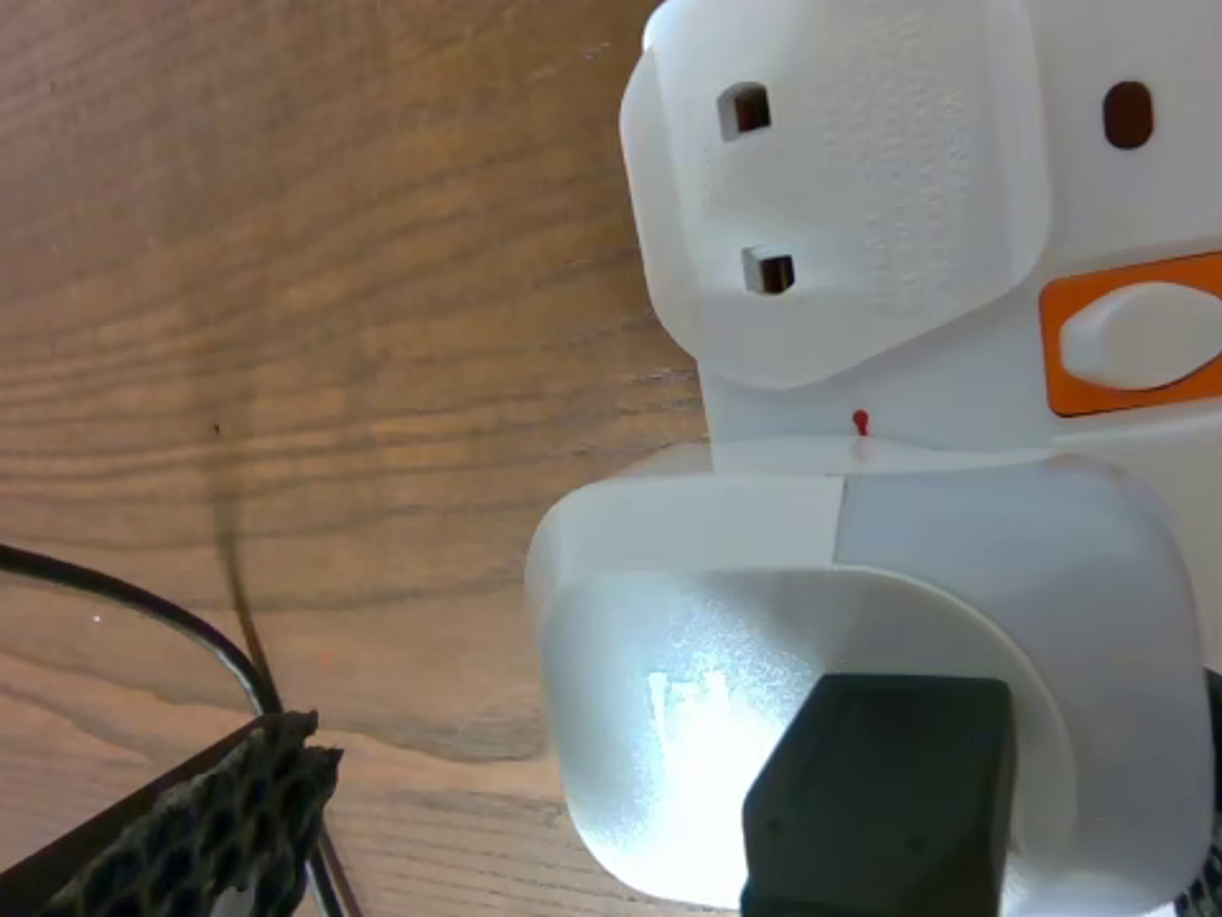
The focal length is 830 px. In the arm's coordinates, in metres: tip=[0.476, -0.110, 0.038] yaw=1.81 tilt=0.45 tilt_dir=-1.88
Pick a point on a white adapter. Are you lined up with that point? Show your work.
White adapter: at (948, 177)
Spot straight below the gripper: (693, 758)
Gap right in the image ≈ 0.022 m
Gap up in the image ≈ 0.065 m
Image right, in the arm's axes = (cos(yaw), sin(yaw)) = (cos(1.81), sin(1.81)) = (-0.237, 0.972)
Image up, in the arm's axes = (-sin(yaw), cos(yaw)) = (-0.972, -0.237)
Move = gap right × image right + gap up × image up = 0.022 × (-0.237, 0.972) + 0.065 × (-0.972, -0.237) = (-0.068, 0.006) m
Goal = tip + move = (0.476, -0.110) + (-0.068, 0.006) = (0.408, -0.104) m
Length of the move = √((-0.068)² + 0.006²) = 0.068 m
Lined up (within 0.02 m)? 0.068 ≥ 0.02, so no
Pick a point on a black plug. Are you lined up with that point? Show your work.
Black plug: at (874, 811)
Spot straight below the gripper: (693, 758)
Gap right in the image ≈ 0.025 m
Gap up in the image ≈ 0.020 m, after correcting for the viewing angle (in raw pixels, the point is below the landing spot)
Image right, in the arm's axes = (cos(yaw), sin(yaw)) = (cos(1.81), sin(1.81)) = (-0.237, 0.972)
Image up, in the arm's axes = (-sin(yaw), cos(yaw)) = (-0.972, -0.237)
Move = gap right × image right + gap up × image up = 0.025 × (-0.237, 0.972) + 0.020 × (-0.972, -0.237) = (-0.025, 0.020) m
Goal = tip + move = (0.476, -0.110) + (-0.025, 0.020) = (0.451, -0.090) m
Length of the move = √((-0.025)² + 0.020²) = 0.032 m
Lined up (within 0.02 m)? 0.032 ≥ 0.02, so no
